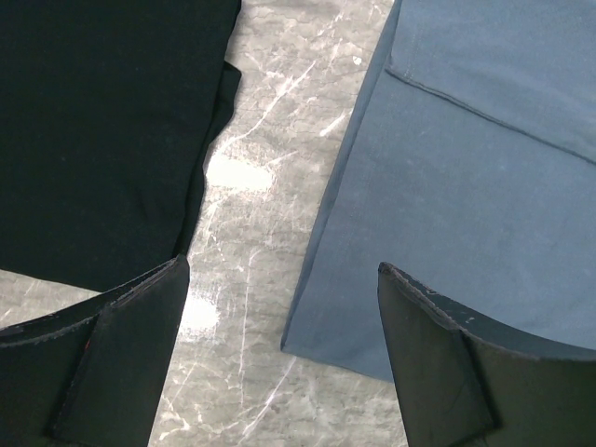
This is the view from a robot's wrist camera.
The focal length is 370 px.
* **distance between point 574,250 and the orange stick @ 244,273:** no orange stick in view
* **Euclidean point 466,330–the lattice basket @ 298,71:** lattice basket not visible
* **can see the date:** N
* **blue shirt pixel:** 485,140
* **black shirt (x, y):** 92,120
